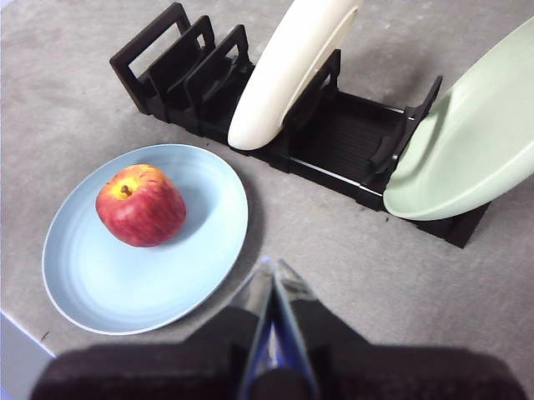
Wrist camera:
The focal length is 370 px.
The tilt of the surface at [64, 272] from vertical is 57 degrees.
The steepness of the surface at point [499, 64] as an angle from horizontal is 56 degrees.
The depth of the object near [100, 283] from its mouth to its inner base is 18 millimeters.
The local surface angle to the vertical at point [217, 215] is 79 degrees.
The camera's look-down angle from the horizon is 57 degrees.
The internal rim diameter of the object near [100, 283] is 188 millimeters.
